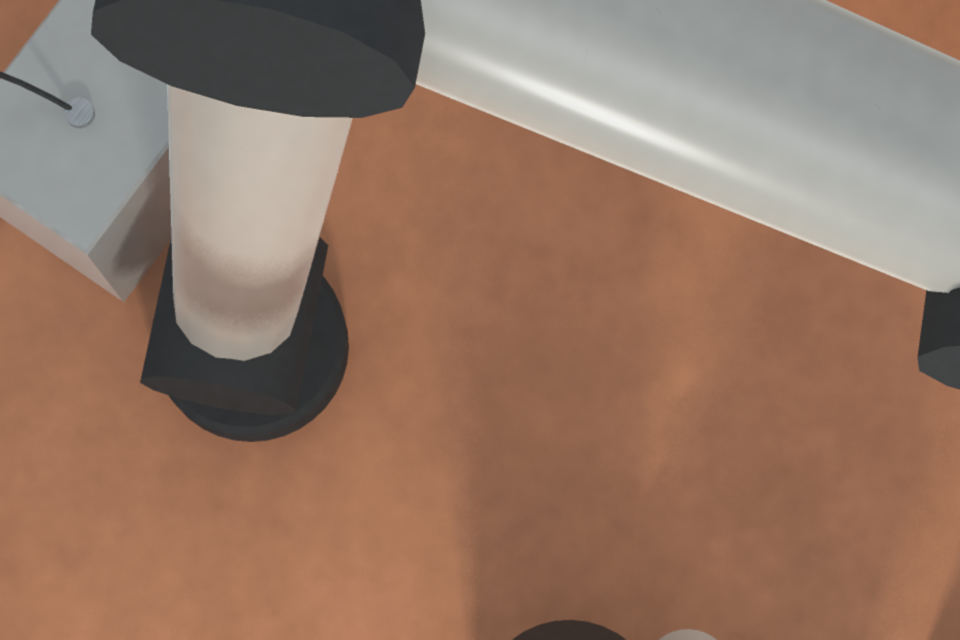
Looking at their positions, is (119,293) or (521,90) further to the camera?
(119,293)

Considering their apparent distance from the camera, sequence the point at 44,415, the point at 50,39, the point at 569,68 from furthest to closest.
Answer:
1. the point at 44,415
2. the point at 50,39
3. the point at 569,68

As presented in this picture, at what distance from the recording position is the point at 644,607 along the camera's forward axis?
47.03 inches

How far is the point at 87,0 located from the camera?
1.145m

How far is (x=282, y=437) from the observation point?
1.216 meters

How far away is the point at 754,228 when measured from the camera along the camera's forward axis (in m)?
1.243

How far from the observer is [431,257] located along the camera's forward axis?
123.9cm

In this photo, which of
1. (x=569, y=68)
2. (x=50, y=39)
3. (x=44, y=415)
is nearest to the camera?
(x=569, y=68)

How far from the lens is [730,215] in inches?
48.99

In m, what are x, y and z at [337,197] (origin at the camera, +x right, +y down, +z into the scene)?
(-0.087, -0.075, 1.247)

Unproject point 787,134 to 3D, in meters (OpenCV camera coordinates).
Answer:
(0.086, -0.052, 0.570)

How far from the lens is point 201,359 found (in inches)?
42.60

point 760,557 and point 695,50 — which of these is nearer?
point 695,50

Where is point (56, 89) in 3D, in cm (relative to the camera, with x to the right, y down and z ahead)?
(-23.5, -12.8, 113.4)

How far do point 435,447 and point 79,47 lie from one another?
0.310 metres

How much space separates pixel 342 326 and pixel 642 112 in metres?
0.650

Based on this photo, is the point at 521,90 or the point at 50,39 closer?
the point at 521,90

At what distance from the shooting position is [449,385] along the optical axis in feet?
4.010

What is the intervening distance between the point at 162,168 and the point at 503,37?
2.055ft

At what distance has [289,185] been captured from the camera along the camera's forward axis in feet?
2.397

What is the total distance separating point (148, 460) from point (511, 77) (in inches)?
27.84

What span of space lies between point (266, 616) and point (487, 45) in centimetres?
70.5

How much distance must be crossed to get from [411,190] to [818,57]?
691 millimetres
